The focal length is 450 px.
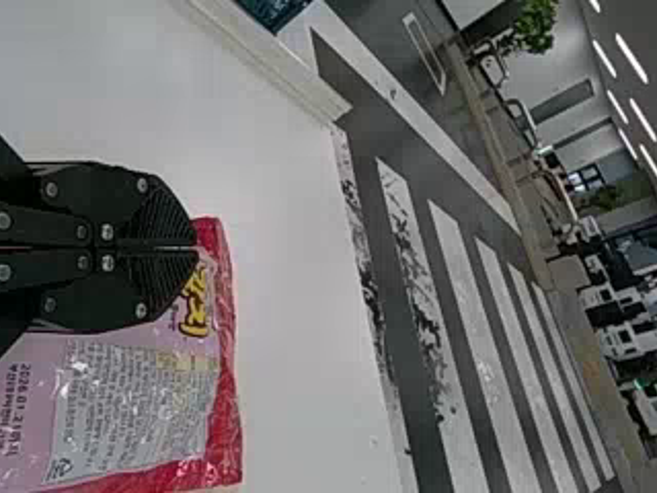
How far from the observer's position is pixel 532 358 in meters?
4.030

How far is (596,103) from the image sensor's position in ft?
31.439

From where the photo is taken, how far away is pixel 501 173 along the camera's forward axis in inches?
262.20

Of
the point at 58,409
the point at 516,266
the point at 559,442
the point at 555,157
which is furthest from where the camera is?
the point at 555,157

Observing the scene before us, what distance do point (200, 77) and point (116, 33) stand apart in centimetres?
8.7

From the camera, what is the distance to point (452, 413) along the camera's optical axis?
2314 mm

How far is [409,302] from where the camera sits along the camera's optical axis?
7.980 ft

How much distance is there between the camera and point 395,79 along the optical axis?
13.550 ft

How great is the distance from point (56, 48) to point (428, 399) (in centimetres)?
215.2

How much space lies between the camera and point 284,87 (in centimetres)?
57.0

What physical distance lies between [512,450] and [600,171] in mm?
10086

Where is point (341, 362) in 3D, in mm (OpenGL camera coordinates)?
(13, -114, -437)

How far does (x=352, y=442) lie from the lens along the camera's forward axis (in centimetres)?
40.2

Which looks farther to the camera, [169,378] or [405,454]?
[405,454]

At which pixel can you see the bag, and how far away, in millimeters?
[224, 401], 278 millimeters

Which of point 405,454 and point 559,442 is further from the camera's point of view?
point 559,442

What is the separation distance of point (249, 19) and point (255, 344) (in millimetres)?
359

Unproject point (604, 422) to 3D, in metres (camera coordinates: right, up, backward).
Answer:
(3.445, -2.191, -5.466)
